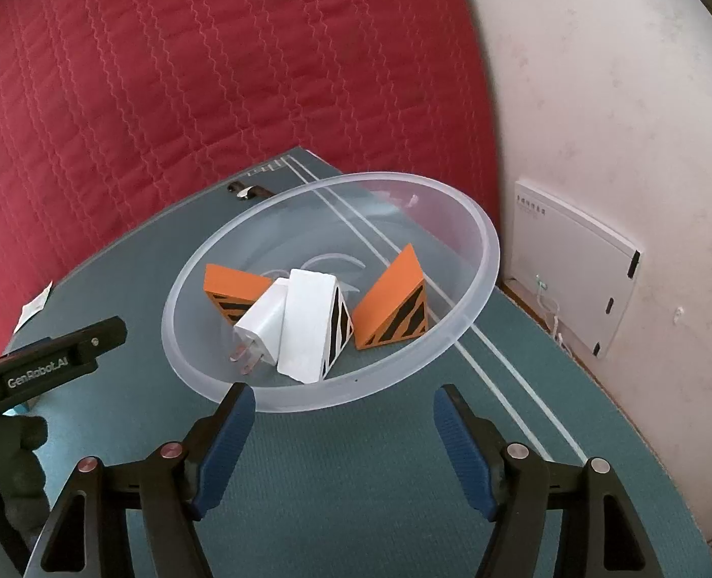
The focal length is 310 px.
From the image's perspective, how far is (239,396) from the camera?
0.095 metres

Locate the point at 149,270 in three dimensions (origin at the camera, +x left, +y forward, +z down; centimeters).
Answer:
(25.7, 33.1, -2.7)

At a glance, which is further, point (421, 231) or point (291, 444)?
point (421, 231)

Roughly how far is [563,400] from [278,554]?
0.147 m

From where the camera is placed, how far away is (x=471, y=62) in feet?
1.871

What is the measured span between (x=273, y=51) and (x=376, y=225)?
18.46 inches

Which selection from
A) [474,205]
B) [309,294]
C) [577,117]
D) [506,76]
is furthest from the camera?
[506,76]

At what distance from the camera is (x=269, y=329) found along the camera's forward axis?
0.159m

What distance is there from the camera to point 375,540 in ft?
0.313

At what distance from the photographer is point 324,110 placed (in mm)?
548

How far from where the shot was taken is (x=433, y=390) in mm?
143

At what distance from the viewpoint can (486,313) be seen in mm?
169

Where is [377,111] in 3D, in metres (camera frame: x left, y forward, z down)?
(-0.048, 0.581, -0.373)

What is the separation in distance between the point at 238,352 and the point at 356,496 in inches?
4.37

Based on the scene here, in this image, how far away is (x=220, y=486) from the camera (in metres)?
0.067

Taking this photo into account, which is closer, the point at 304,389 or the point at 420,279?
the point at 304,389

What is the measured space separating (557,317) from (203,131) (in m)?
0.976

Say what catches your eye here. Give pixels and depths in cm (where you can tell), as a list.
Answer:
- white striped wedge [314, 326]: 15.8 cm
- white wall box [575, 265]: 63.3 cm
- white charger plug [261, 321]: 16.0 cm
- clear plastic bowl [486, 245]
